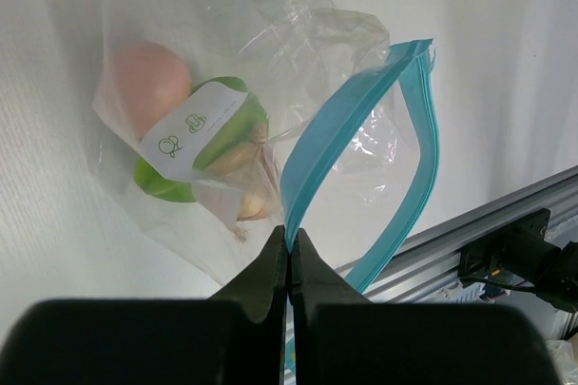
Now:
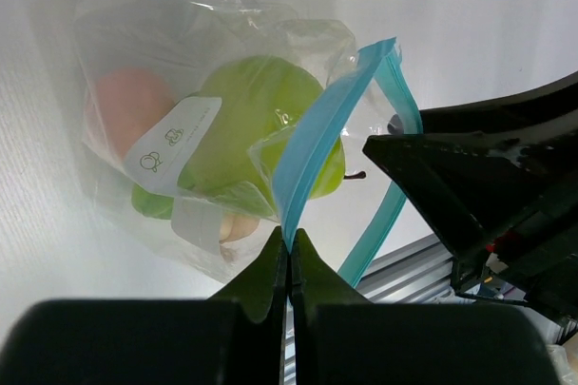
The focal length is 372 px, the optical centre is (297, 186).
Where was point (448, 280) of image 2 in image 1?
[455, 272]
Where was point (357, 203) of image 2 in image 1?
[366, 189]
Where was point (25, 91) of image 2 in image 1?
[23, 58]
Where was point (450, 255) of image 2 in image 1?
[458, 246]
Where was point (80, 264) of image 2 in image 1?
[80, 246]
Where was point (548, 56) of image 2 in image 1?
[560, 42]
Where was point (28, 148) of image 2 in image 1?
[26, 120]
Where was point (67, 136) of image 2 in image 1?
[67, 108]
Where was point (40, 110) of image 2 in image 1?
[39, 79]
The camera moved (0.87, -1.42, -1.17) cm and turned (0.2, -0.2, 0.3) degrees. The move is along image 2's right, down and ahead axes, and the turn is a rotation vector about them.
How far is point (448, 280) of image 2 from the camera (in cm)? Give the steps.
Same point in image 1: (455, 272)
Lens distortion: small
Corrected for the turn = (455, 272) rotated by (-0.2, 0.2, -0.3) degrees = (457, 273)
Shift in x = 457 - 448 = 9 px, too small to triangulate
Depth by eye ≈ 53.3 cm
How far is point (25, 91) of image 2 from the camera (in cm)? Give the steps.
Same point in image 1: (23, 58)
Lens distortion: small
Corrected for the turn = (23, 58) rotated by (-0.2, 0.2, -0.3) degrees = (25, 61)
Shift in y = 61 - 91 = -30 px
Pixels from centre = 61 - 186 = -125 px
Depth = (focal length × move down - pixels from centre × move ahead) / shift = (372 × (-1.42) - (-125) × (-1.17)) / (-30) = (-528.24 - 146.25) / (-30) = -674.49 / (-30) = 22.5 cm
